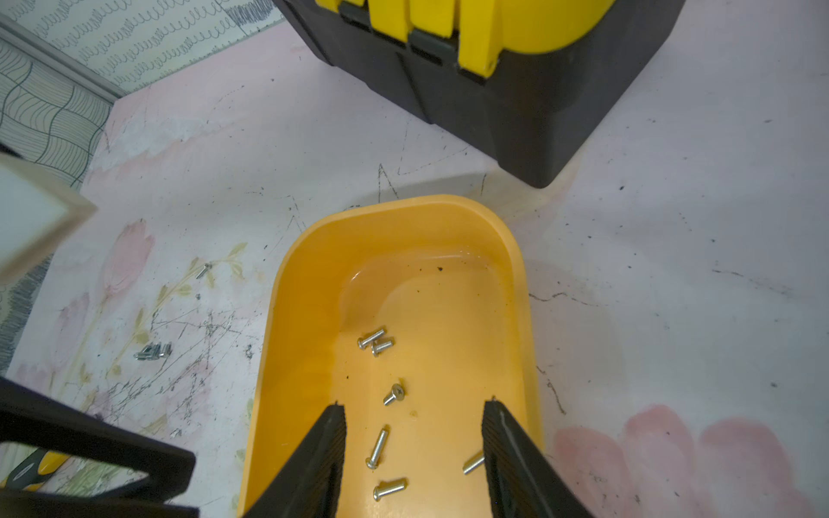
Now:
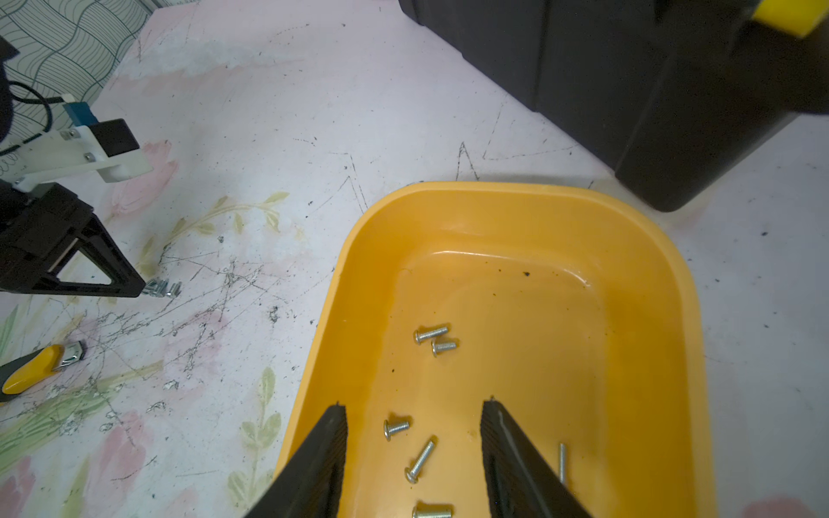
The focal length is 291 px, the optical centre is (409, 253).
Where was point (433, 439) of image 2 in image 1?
[386, 428]
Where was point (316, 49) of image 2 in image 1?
[253, 107]
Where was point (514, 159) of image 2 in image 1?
[422, 169]
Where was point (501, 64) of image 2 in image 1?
[393, 91]
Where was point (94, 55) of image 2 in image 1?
[69, 155]
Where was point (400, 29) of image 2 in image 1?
[318, 73]
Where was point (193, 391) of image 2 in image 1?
[194, 434]
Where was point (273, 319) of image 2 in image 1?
[249, 356]
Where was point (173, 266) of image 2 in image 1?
[163, 330]
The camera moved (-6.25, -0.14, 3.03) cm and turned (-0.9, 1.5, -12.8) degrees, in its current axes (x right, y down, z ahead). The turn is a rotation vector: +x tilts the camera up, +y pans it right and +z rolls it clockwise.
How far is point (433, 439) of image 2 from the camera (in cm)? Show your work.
Same point in image 1: (386, 428)
Lens distortion: small, but non-square pixels can throw off triangulation
Depth ~ 17.9 cm
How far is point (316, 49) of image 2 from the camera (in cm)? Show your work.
Same point in image 1: (253, 107)
Lens distortion: small, but non-square pixels can throw off triangulation
Depth ~ 36.3 cm
